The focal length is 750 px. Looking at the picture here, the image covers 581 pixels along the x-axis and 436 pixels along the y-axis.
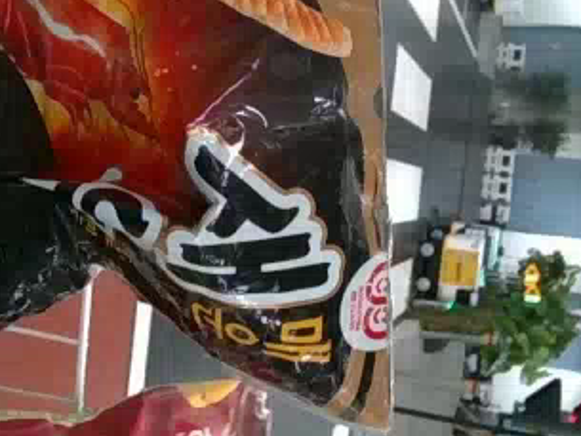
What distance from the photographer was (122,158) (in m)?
0.154

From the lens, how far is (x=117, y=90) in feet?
0.496

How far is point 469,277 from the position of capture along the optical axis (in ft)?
22.677

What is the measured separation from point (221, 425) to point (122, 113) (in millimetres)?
182

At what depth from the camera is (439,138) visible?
6947 mm

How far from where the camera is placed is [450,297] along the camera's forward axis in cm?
701.3

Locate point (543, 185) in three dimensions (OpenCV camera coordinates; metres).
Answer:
(2.755, -0.358, 8.107)

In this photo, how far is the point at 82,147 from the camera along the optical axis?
0.518 ft

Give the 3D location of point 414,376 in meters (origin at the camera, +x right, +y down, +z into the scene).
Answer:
(1.117, 1.422, 6.842)

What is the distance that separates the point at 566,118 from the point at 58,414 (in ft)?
27.383

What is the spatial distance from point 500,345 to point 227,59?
23.809ft

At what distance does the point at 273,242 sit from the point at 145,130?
0.112 ft

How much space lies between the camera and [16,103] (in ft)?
0.498

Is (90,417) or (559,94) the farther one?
(559,94)

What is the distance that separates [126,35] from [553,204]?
8436 mm

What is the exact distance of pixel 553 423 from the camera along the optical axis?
17.787 feet

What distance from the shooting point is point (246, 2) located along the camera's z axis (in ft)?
0.483

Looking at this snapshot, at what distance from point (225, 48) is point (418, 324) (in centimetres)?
706.1

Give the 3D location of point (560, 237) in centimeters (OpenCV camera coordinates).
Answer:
(291.6, 20.1, 805.7)
